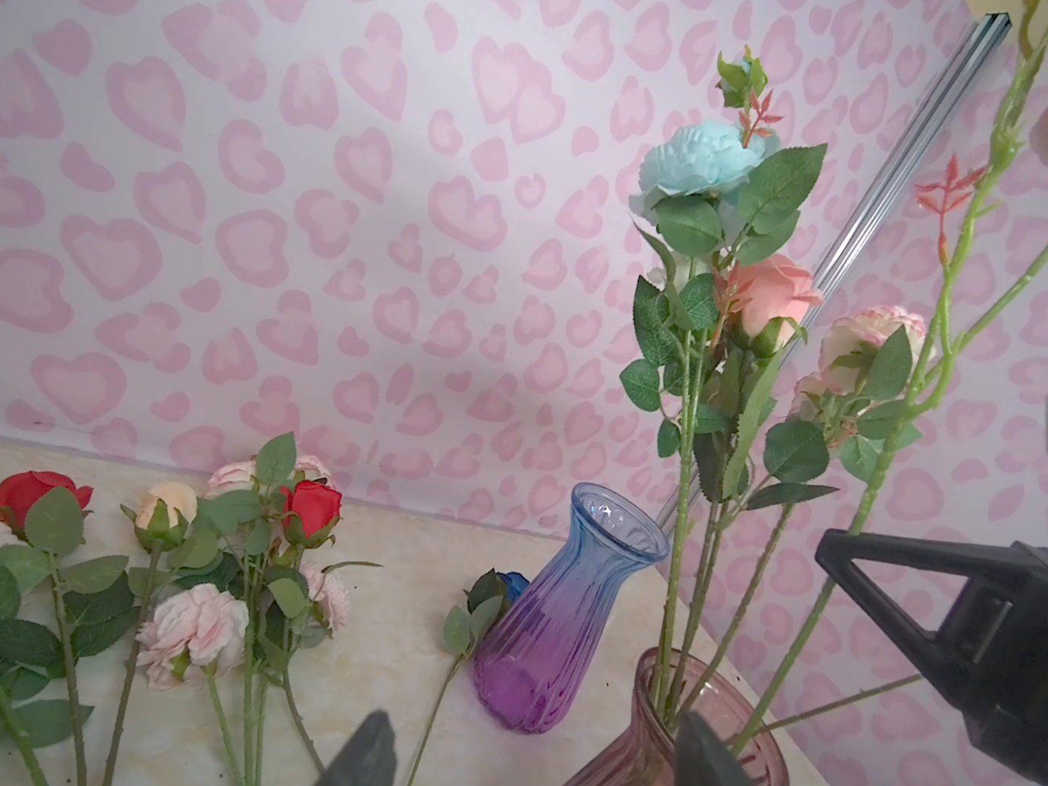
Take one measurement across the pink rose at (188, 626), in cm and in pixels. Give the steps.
Actual size ≈ 5.4 cm
Edge pixels: (177, 594), (203, 667)
Size in pixels = √((203 - 177)² + (667 - 594)²) = 77 px
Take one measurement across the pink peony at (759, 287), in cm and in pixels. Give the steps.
Actual size ≈ 5.2 cm
Edge pixels: (738, 268), (799, 322)
Size in pixels = √((799 - 738)² + (322 - 268)²) = 81 px
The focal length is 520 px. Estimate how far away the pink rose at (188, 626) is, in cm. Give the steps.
Depth = focal length × actual size / size in pixels = 520 × 5.4 / 77 = 36.5 cm
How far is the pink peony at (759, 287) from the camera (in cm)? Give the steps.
Depth = focal length × actual size / size in pixels = 520 × 5.2 / 81 = 33.4 cm
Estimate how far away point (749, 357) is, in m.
0.349
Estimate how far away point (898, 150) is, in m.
0.813
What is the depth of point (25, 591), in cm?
35.2
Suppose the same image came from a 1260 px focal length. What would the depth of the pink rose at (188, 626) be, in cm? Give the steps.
Depth = focal length × actual size / size in pixels = 1260 × 5.4 / 77 = 88.4 cm
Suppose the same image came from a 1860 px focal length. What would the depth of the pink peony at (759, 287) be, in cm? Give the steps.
Depth = focal length × actual size / size in pixels = 1860 × 5.2 / 81 = 119.4 cm
